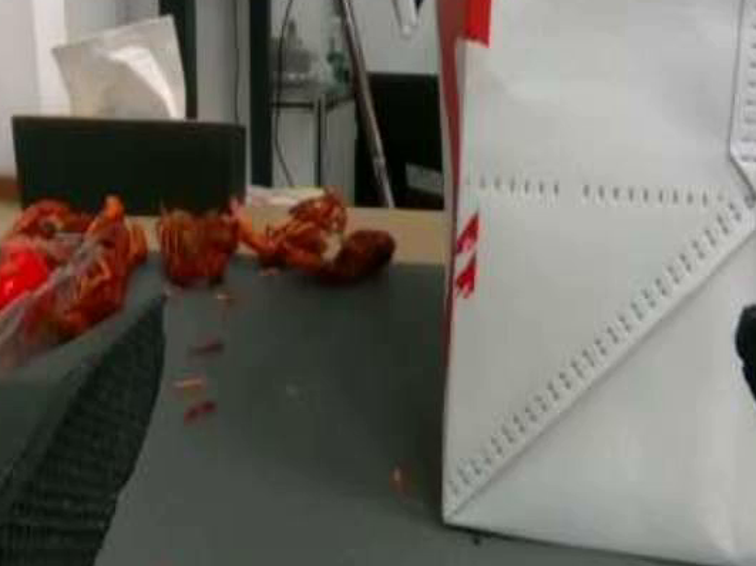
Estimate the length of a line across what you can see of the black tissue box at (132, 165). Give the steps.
Real size ≈ 24.5 cm
Opposite edges: (16, 162), (244, 169)
Size in the image = √((244 - 16)² + (169 - 162)²) = 228 px
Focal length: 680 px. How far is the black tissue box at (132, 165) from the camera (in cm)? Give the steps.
Depth = focal length × real size / size in the image = 680 × 24.5 / 228 = 73.1 cm
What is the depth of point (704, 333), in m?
0.23
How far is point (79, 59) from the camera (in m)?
0.74
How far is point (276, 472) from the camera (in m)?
0.30
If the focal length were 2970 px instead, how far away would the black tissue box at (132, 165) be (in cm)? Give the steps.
Depth = focal length × real size / size in the image = 2970 × 24.5 / 228 = 319.1 cm
